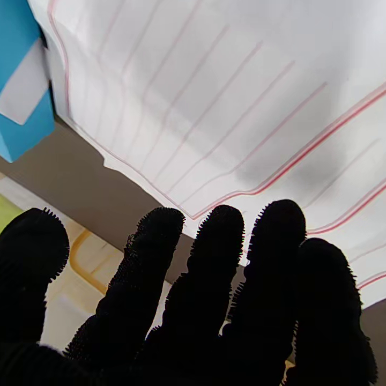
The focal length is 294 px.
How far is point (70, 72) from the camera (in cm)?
20.4
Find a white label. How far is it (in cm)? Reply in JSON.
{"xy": [23, 85], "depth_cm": 21.8}
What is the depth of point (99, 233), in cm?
44.6
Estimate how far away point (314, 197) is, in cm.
16.0
